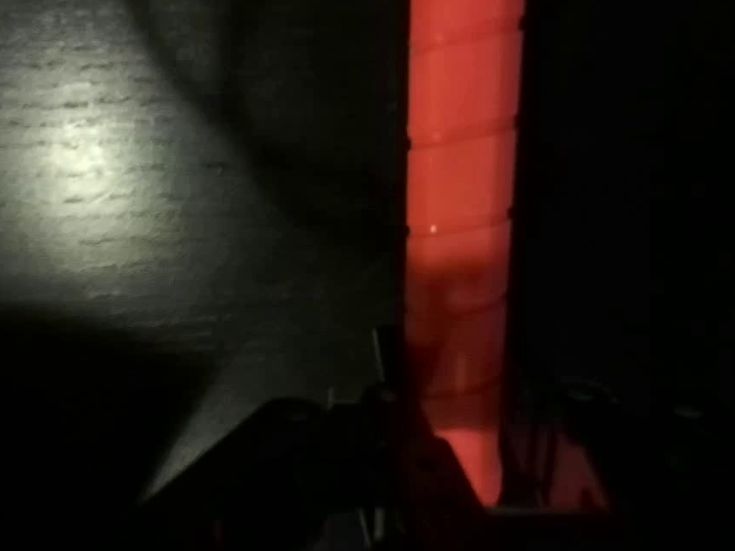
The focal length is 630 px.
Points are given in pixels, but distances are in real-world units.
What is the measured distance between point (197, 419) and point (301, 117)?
11.3 centimetres

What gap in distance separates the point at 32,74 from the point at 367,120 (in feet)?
0.318

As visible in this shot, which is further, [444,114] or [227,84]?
[227,84]

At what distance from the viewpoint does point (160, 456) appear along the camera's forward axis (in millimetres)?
227

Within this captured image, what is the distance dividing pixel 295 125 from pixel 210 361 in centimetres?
8.5

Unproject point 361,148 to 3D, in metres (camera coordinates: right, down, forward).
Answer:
(-0.002, -0.038, 0.187)

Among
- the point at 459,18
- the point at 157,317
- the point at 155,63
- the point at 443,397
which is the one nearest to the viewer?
the point at 459,18

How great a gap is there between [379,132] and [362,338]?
0.222ft

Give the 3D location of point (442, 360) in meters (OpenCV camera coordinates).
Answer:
(0.017, 0.020, 0.147)

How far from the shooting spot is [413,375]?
0.151 m

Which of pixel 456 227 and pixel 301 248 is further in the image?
pixel 301 248

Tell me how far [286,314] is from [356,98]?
0.072 meters

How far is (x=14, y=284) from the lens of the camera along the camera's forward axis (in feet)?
0.662

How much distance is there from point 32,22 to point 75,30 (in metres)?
0.012

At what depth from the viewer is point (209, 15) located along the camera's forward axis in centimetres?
17.3

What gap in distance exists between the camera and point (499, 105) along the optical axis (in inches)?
5.22

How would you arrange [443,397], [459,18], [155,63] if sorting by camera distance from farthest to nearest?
[155,63]
[443,397]
[459,18]

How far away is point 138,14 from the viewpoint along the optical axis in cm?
17.3

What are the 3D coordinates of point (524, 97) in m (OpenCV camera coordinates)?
(0.044, -0.050, 0.182)

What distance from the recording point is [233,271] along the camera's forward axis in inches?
7.90

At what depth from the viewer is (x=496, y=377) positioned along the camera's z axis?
0.151m

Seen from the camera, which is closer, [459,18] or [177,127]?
[459,18]

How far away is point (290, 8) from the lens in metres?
0.172
